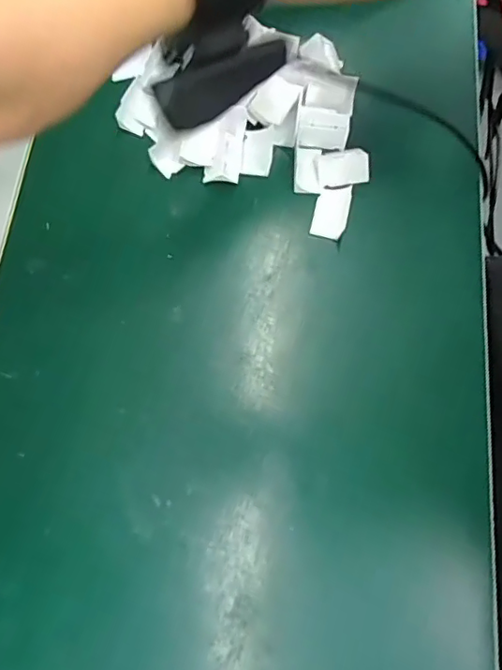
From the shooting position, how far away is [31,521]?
0.305 metres

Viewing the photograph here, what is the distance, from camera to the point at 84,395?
1.057 ft

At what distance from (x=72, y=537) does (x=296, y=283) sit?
0.191 metres

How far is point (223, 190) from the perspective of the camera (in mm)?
351

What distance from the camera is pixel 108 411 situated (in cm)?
32.1

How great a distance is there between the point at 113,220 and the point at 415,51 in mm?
261

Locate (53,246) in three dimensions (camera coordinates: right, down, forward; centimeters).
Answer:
(-12.6, -5.7, 34.0)

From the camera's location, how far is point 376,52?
16.21 inches

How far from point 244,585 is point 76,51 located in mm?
267

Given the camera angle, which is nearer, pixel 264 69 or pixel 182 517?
pixel 264 69

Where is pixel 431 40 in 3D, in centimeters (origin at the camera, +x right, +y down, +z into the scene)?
(13.3, -21.8, 39.7)

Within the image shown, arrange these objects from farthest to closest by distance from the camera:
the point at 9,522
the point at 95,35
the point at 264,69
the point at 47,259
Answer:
the point at 47,259 → the point at 9,522 → the point at 264,69 → the point at 95,35

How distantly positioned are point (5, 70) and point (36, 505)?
0.737 ft

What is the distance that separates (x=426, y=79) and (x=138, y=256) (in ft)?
0.866

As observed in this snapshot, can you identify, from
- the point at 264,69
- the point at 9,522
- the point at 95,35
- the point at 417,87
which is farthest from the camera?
the point at 417,87

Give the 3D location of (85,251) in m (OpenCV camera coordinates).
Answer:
(-0.105, -0.054, 0.341)

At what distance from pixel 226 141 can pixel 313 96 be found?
0.213 ft

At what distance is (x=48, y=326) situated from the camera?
328mm

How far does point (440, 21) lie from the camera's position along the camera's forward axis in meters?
0.385

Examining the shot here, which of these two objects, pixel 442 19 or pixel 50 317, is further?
pixel 442 19

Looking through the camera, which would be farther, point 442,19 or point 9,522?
point 442,19

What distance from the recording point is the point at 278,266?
343mm

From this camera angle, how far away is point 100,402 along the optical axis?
32.2 cm
